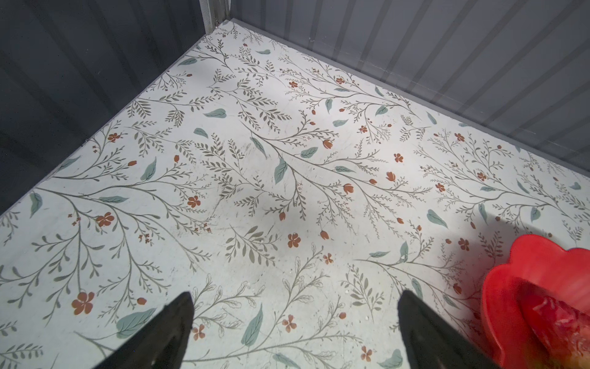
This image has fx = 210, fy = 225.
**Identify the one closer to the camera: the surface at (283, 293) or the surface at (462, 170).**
surface at (283, 293)

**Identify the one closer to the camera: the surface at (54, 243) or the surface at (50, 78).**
surface at (54, 243)

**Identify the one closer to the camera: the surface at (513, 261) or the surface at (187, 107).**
surface at (513, 261)

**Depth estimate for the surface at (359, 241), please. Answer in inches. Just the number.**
10.3

